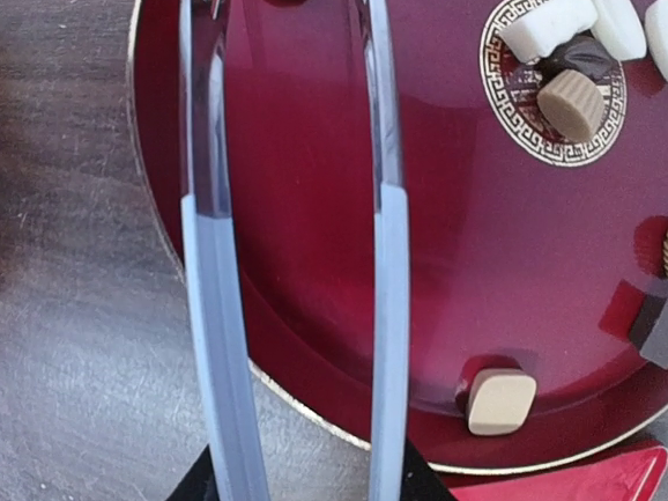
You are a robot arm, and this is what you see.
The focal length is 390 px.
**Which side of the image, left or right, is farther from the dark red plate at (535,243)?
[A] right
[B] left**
[B] left

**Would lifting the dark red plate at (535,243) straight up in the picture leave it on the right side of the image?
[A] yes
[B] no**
[A] yes

